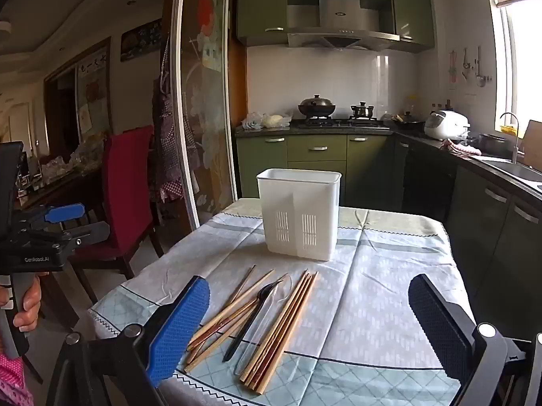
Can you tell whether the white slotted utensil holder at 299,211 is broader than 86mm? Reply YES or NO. YES
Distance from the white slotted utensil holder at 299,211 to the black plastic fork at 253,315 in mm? approx 190mm
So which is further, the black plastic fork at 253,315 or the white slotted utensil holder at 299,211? The white slotted utensil holder.
